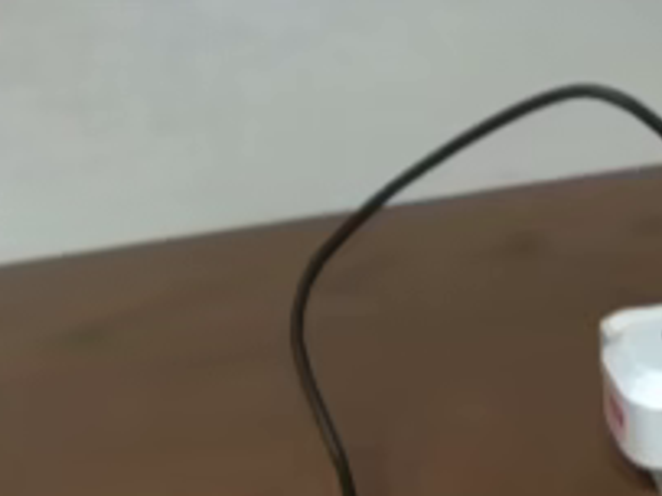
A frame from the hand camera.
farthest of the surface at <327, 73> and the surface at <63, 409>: surface at <327, 73>
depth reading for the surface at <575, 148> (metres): 0.622
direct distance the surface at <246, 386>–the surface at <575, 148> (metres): 0.262
